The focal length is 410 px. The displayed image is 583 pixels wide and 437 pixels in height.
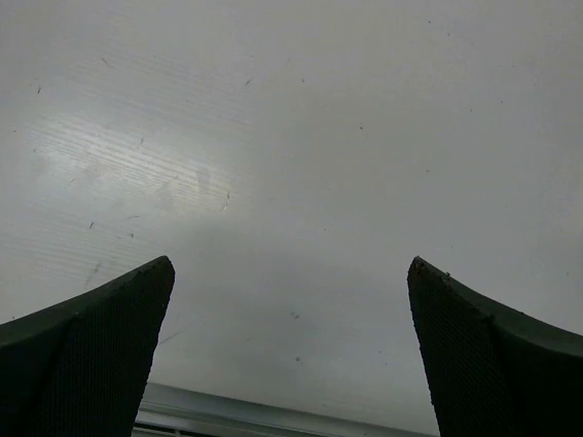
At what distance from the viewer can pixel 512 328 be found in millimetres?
81

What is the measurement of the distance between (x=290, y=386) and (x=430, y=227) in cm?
20.0

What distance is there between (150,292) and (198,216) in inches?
8.60

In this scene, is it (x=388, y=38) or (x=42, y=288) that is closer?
(x=42, y=288)

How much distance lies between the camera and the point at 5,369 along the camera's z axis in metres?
0.070

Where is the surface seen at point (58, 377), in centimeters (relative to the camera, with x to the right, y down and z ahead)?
(-4.9, 3.3, 8.5)

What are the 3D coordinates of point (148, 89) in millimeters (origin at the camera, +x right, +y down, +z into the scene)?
(-119, -107, 339)

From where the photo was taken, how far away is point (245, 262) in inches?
14.01

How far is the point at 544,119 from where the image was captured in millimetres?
423

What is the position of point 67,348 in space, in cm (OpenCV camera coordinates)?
(-4.8, 2.8, 8.8)

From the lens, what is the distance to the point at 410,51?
15.35 inches

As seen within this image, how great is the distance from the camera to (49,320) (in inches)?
3.55

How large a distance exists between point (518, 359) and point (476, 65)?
1.343 feet

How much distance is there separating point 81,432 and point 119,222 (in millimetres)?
262

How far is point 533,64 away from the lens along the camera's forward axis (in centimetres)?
42.0

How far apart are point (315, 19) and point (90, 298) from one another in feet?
1.124

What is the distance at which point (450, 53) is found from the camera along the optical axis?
399mm

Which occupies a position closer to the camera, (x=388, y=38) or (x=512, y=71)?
(x=388, y=38)

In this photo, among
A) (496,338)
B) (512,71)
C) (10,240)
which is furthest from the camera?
(512,71)

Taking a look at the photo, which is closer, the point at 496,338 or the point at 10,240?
the point at 496,338

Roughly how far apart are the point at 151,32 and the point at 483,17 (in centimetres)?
32.7

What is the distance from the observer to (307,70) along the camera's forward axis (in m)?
0.368

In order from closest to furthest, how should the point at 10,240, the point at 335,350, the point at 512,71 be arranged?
the point at 10,240, the point at 335,350, the point at 512,71
